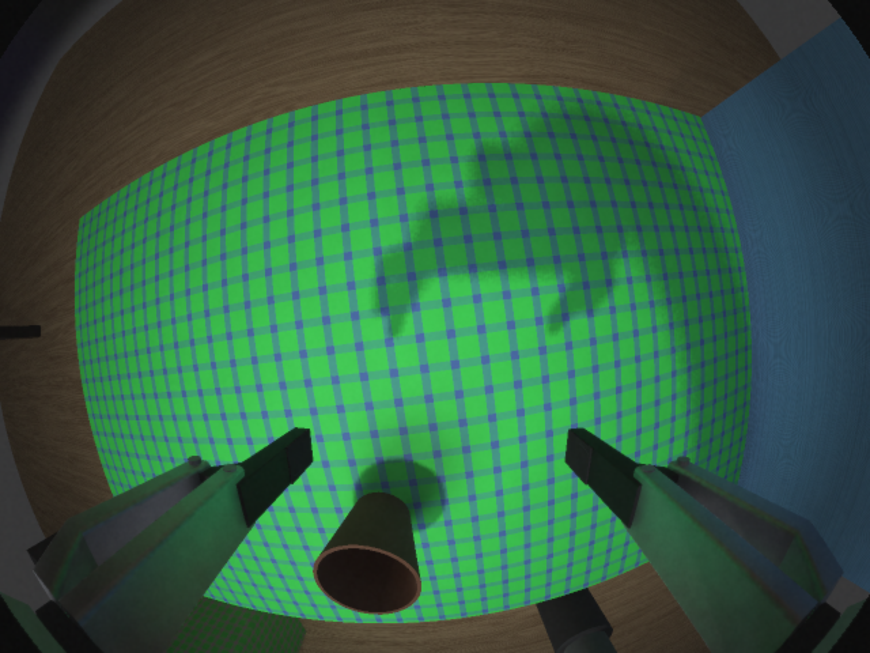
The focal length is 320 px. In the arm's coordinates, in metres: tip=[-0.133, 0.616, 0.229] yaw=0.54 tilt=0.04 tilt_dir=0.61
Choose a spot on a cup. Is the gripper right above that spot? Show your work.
Cup: pixel (367, 569)
Going straight down, the gripper lands at: (432, 386)
Error right in the picture ≈ -0.057 m
Error up in the picture ≈ -0.157 m
Picture right, in the arm's axes = (cos(yaw), sin(yaw)) = (cos(0.54), sin(0.54)) = (0.858, 0.514)
Picture up, in the arm's axes = (-sin(yaw), cos(yaw)) = (-0.514, 0.858)
Move = error right × picture right + error up × picture up = -0.057 × (0.858, 0.514) + (-0.157) × (-0.514, 0.858) = (0.032, -0.164) m
New position = tip + move = (-0.133, 0.616) + (0.032, -0.164) = (-0.101, 0.452) m
Distance to move = √(0.032² + (-0.164)²) = 0.167 m
Lined up (within 0.02 m)? 0.167 ≥ 0.02, so no
